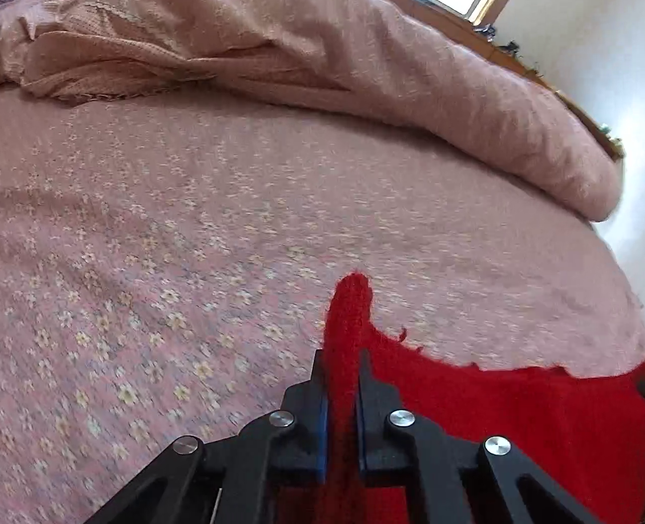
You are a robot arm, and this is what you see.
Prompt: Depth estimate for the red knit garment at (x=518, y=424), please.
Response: I'd say 15.6 cm.

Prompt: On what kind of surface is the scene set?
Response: A bed with floral fabric

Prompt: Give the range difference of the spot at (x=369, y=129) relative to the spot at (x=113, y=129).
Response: 14.8 cm behind.

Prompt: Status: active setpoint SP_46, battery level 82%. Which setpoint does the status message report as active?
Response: SP_46

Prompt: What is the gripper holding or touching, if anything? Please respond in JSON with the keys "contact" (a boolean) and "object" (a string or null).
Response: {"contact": true, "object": "red fabric"}

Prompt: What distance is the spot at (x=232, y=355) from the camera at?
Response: 16.7 cm from the camera.

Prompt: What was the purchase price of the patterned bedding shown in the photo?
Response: The purchase price of the bedding cannot be determined from the photo.

